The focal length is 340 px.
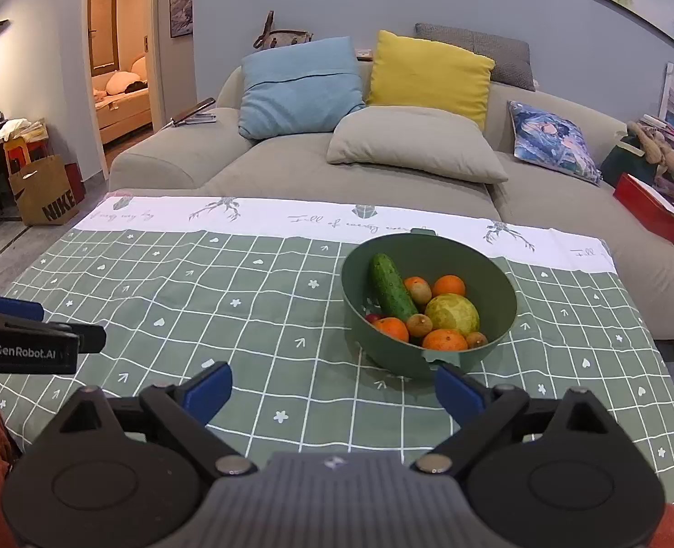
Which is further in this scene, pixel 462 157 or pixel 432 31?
pixel 432 31

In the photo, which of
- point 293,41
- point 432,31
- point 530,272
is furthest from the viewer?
point 293,41

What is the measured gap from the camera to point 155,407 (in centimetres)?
7.2

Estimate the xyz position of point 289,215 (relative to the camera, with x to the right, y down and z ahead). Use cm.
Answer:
(-8.8, -11.0, 63.0)

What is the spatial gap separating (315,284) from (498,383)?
266 mm

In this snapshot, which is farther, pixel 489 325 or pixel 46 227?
pixel 46 227

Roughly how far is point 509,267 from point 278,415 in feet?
1.388

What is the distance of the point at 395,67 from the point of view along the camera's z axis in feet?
3.420

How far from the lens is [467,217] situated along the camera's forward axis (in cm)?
65.4

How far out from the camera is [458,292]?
15.63 inches

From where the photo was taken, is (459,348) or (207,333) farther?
(207,333)

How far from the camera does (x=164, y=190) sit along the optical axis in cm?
78.1

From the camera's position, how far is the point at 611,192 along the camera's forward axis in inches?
34.56

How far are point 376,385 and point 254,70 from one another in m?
1.209

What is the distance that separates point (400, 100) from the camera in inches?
41.84

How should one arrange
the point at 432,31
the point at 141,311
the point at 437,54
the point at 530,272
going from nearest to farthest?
the point at 141,311 < the point at 530,272 < the point at 437,54 < the point at 432,31

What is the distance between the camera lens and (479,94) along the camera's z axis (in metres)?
1.020

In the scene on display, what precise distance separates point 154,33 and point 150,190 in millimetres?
2430

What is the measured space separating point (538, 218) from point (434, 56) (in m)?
0.730

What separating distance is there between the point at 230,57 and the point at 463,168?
1251mm

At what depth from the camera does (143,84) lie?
128.06 inches

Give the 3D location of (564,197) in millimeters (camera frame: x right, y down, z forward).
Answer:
(625, -215, 772)

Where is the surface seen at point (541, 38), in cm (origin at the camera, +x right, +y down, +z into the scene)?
(89.5, -104.1, 102.2)
